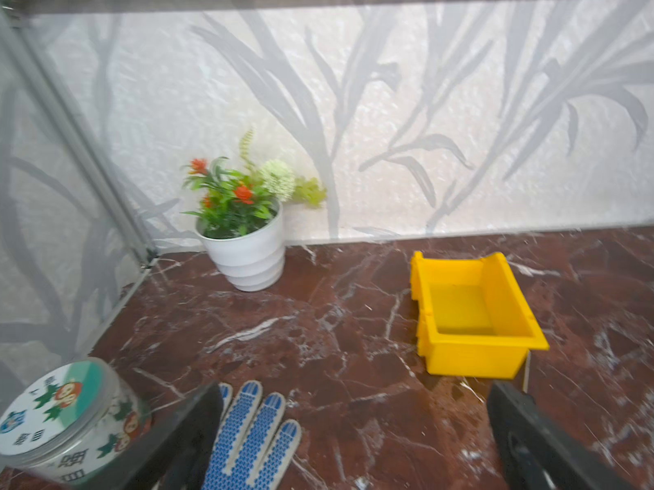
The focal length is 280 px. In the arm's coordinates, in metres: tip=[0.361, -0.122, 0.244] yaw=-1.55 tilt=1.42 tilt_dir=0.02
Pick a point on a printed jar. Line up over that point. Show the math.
Printed jar: pixel (79, 415)
Spot straight below the gripper: below the picture
Error right in the picture ~ -0.238 m
Error up in the picture ~ 0.067 m
Picture right, in the arm's axes = (cos(yaw), sin(yaw)) = (cos(-1.55), sin(-1.55)) = (0.021, -1.000)
Picture up, in the arm's axes = (-sin(yaw), cos(yaw)) = (1.000, 0.021)
Move = error right * picture right + error up * picture up = -0.238 * (0.021, -1.000) + 0.067 * (1.000, 0.021) = (0.062, 0.239) m
Goal = tip + move = (0.361, -0.122) + (0.062, 0.239) = (0.423, 0.117) m
Distance to move = sqrt(0.062**2 + 0.239**2) = 0.247 m
Lined up before moving (within 0.02 m)? 0.247 >= 0.02, so no
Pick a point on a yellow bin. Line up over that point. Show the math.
Yellow bin: pixel (496, 341)
Spot straight below the gripper: below the picture
Error right in the picture ~ 0.148 m
Error up in the picture ~ 0.130 m
Picture right, in the arm's axes = (cos(yaw), sin(yaw)) = (cos(-1.55), sin(-1.55)) = (0.021, -1.000)
Picture up, in the arm's axes = (-sin(yaw), cos(yaw)) = (1.000, 0.021)
Move = error right * picture right + error up * picture up = 0.148 * (0.021, -1.000) + 0.130 * (1.000, 0.021) = (0.133, -0.145) m
Goal = tip + move = (0.361, -0.122) + (0.133, -0.145) = (0.494, -0.267) m
Distance to move = sqrt(0.133**2 + (-0.145)**2) = 0.197 m
Lined up before moving (within 0.02 m)? 0.197 >= 0.02, so no
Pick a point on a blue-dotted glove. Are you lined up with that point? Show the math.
Blue-dotted glove: pixel (247, 463)
Spot straight below the gripper: below the picture
Error right in the picture ~ -0.110 m
Error up in the picture ~ 0.058 m
Picture right, in the arm's axes = (cos(yaw), sin(yaw)) = (cos(-1.55), sin(-1.55)) = (0.021, -1.000)
Picture up, in the arm's axes = (-sin(yaw), cos(yaw)) = (1.000, 0.021)
Move = error right * picture right + error up * picture up = -0.110 * (0.021, -1.000) + 0.058 * (1.000, 0.021) = (0.056, 0.111) m
Goal = tip + move = (0.361, -0.122) + (0.056, 0.111) = (0.417, -0.011) m
Distance to move = sqrt(0.056**2 + 0.111**2) = 0.124 m
Lined up (within 0.02 m)? 0.124 >= 0.02, so no
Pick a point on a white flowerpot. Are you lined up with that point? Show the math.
White flowerpot: pixel (247, 257)
Spot straight below the gripper: below the picture
Error right in the picture ~ -0.153 m
Error up in the picture ~ 0.268 m
Picture right, in the arm's axes = (cos(yaw), sin(yaw)) = (cos(-1.55), sin(-1.55)) = (0.021, -1.000)
Picture up, in the arm's axes = (-sin(yaw), cos(yaw)) = (1.000, 0.021)
Move = error right * picture right + error up * picture up = -0.153 * (0.021, -1.000) + 0.268 * (1.000, 0.021) = (0.265, 0.159) m
Goal = tip + move = (0.361, -0.122) + (0.265, 0.159) = (0.626, 0.037) m
Distance to move = sqrt(0.265**2 + 0.159**2) = 0.309 m
Lined up (within 0.02 m)? 0.309 >= 0.02, so no
